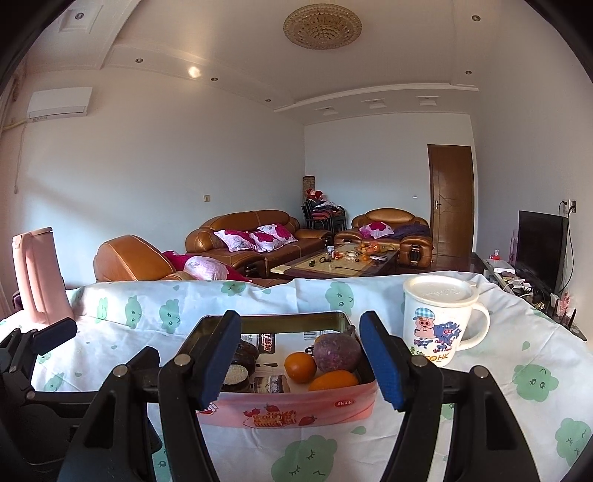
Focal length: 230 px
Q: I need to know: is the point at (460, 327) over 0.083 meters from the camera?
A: yes
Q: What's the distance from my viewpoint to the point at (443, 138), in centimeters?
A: roughly 319.5 centimeters
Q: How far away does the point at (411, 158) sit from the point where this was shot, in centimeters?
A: roughly 359.8 centimeters
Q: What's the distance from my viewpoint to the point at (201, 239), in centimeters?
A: roughly 243.6 centimeters
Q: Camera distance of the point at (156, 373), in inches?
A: roughly 2.7 inches
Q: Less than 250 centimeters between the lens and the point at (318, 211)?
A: no
